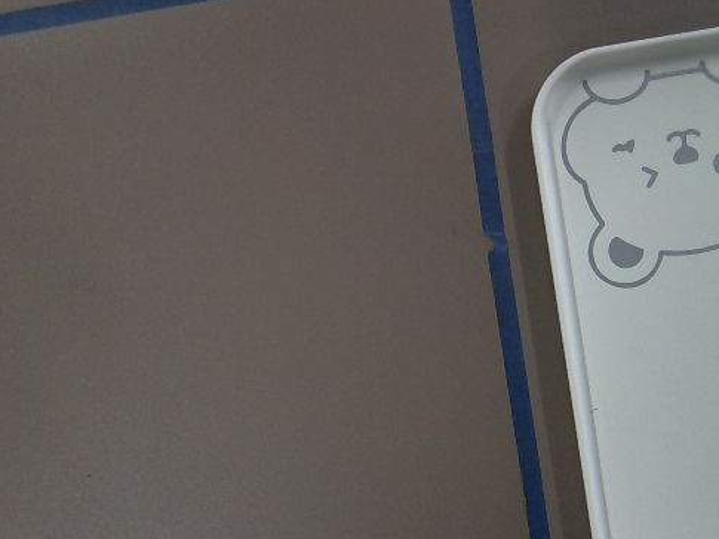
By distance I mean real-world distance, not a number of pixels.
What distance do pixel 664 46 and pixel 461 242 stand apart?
0.420 ft

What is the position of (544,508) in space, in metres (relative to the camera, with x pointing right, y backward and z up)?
(0.091, -0.331, -0.118)

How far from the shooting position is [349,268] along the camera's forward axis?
0.330 m

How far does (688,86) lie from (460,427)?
0.633ft

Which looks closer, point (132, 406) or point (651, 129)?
point (651, 129)

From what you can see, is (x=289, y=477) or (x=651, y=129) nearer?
(x=651, y=129)

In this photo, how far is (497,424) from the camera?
0.330m

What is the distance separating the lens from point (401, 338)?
1.084ft

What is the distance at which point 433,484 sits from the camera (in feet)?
1.096

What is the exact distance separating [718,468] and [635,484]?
4.1 centimetres

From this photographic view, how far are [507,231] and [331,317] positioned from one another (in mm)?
94

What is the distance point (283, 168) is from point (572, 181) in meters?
0.136

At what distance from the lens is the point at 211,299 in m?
0.334

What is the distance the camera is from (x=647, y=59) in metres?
0.313

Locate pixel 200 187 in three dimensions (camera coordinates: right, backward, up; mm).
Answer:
(-75, -331, 39)

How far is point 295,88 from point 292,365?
131 mm

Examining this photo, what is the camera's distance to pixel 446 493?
1.095 feet

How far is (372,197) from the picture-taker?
32.7 centimetres

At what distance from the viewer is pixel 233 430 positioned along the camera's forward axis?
33.8 cm

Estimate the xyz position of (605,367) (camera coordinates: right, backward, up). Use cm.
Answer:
(11.8, -32.3, -4.7)
